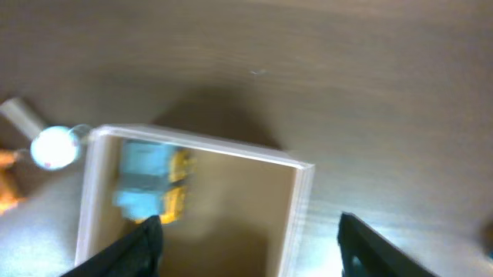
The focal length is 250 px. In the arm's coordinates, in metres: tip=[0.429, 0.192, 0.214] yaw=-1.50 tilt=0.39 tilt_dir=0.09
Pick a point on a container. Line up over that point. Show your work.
Container: pixel (233, 238)
Going straight down, the gripper lands at: (246, 158)
Error right in the image ≈ -0.016 m
Error up in the image ≈ -0.103 m
Image right, in the arm's axes = (cos(yaw), sin(yaw)) = (cos(-1.50), sin(-1.50)) = (0.071, -0.997)
Image up, in the arm's axes = (-sin(yaw), cos(yaw)) = (0.997, 0.071)
Move = error right × image right + error up × image up = -0.016 × (0.071, -0.997) + (-0.103) × (0.997, 0.071) = (-0.104, 0.009) m
Target = tip + move = (0.429, 0.192) + (-0.104, 0.009) = (0.325, 0.201) m
Length of the move = √((-0.104)² + 0.009²) = 0.104 m
Lined up before the move (within 0.02 m)? 0.104 ≥ 0.02, so no
